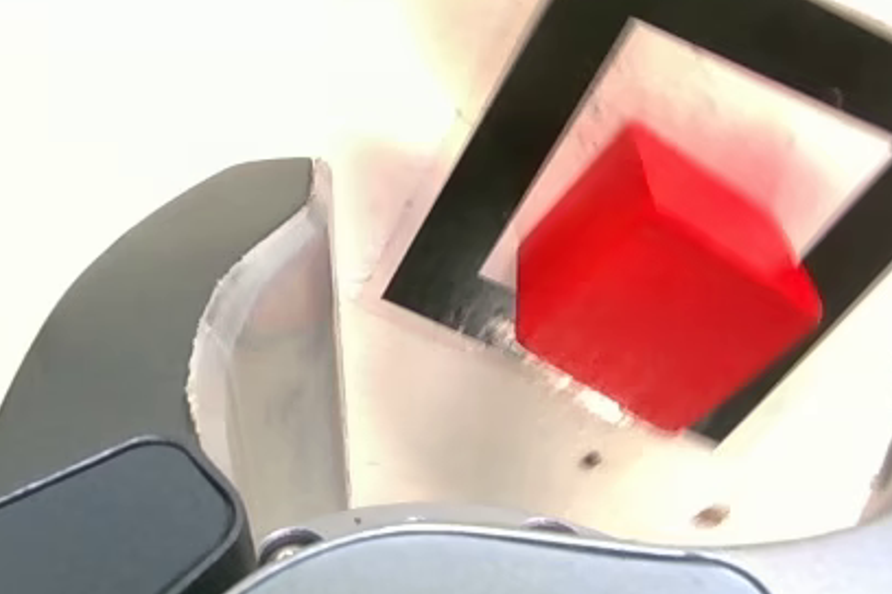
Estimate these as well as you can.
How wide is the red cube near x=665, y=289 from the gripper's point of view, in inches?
I'd say 2.1 inches.
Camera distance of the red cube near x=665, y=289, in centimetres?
About 15.9 centimetres from the camera.
